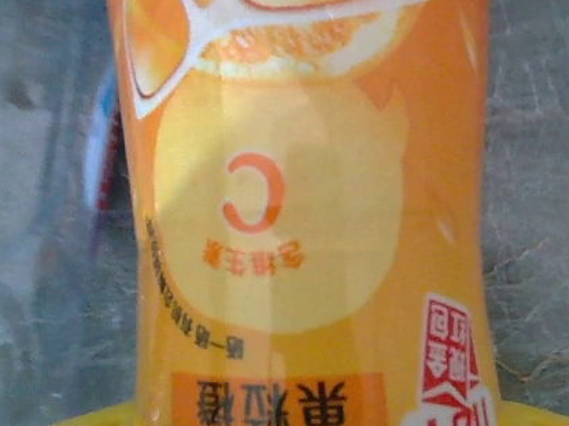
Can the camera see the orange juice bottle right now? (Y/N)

Y

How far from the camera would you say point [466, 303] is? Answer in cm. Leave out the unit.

6.5

